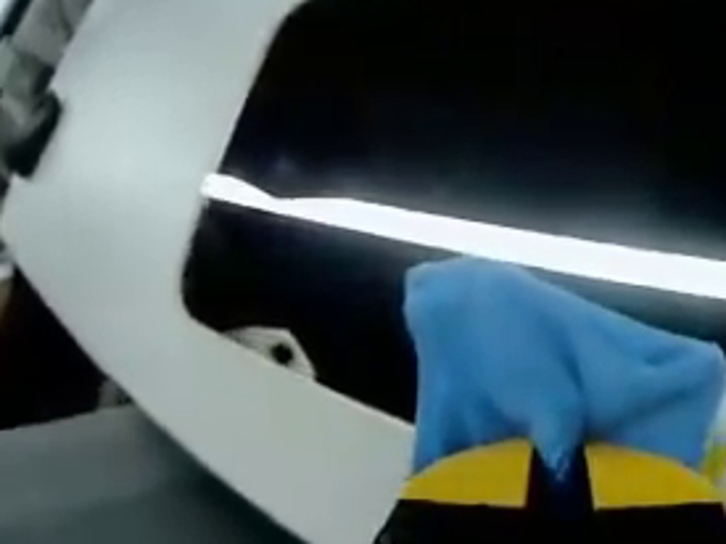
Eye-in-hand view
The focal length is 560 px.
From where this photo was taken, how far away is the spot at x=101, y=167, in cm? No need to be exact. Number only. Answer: 38
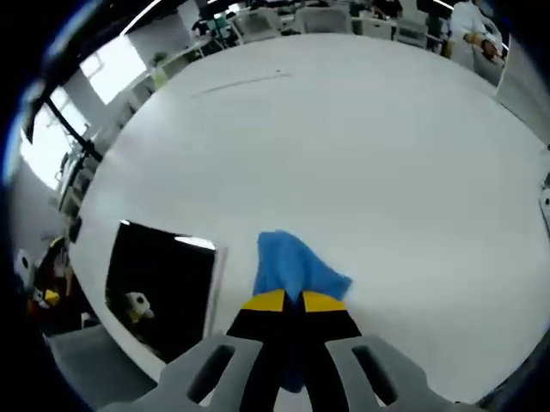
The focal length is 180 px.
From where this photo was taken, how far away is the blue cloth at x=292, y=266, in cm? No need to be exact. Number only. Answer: 11
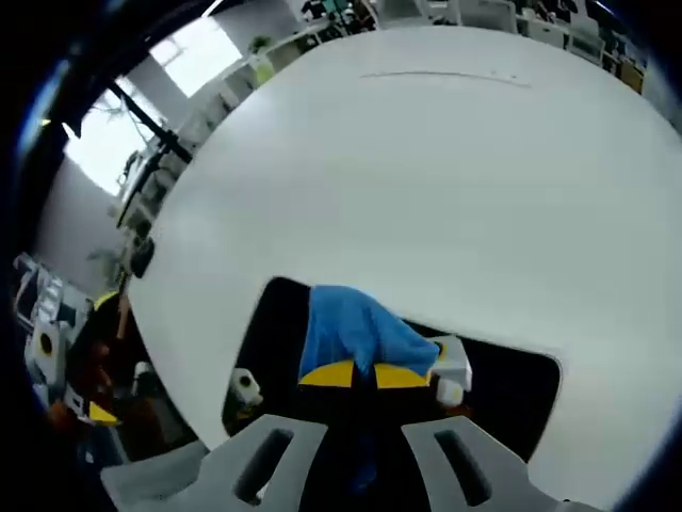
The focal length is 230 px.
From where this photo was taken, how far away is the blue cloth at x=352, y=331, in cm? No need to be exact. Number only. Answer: 11
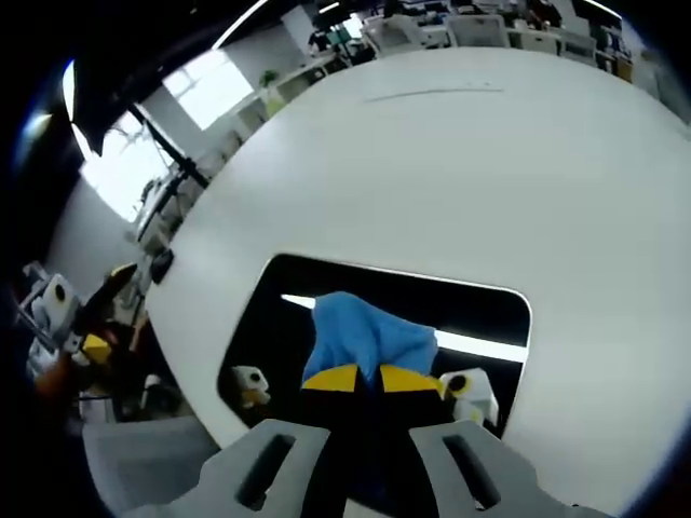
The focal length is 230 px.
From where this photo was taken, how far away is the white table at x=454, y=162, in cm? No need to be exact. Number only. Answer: 20
